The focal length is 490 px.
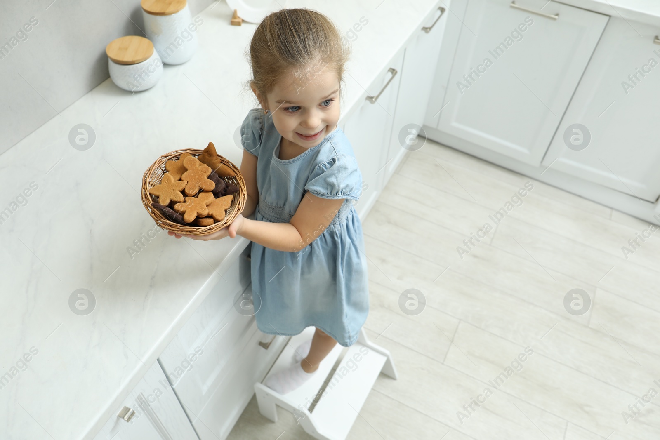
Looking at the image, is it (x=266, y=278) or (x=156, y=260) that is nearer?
(x=156, y=260)

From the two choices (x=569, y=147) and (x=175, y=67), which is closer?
(x=175, y=67)

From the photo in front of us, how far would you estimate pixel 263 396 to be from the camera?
1.32 meters

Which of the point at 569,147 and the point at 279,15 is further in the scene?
the point at 569,147

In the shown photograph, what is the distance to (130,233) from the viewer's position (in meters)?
0.88

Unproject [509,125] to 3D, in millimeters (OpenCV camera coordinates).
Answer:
(712, -375, 1939)

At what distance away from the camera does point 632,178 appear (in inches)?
72.6

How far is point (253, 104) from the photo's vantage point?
1.13m

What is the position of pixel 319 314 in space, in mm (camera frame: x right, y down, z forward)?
(-26, 222, 1147)

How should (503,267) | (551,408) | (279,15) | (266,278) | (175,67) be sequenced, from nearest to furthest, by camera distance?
(279,15)
(266,278)
(175,67)
(551,408)
(503,267)

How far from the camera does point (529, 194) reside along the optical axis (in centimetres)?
203

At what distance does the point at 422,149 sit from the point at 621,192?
804mm

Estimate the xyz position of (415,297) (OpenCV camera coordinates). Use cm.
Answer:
(29, 27, 169)

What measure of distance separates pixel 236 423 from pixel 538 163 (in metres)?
1.49

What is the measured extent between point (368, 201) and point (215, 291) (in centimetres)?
93

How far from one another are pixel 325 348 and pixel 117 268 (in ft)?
2.11

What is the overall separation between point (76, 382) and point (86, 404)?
4 cm

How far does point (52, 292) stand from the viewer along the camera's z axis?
0.80 meters

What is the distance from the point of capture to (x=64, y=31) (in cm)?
105

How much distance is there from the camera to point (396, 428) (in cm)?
142

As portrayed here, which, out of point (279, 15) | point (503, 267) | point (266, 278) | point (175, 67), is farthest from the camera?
point (503, 267)

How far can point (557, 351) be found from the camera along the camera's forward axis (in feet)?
5.20

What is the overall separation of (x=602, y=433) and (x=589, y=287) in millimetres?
510
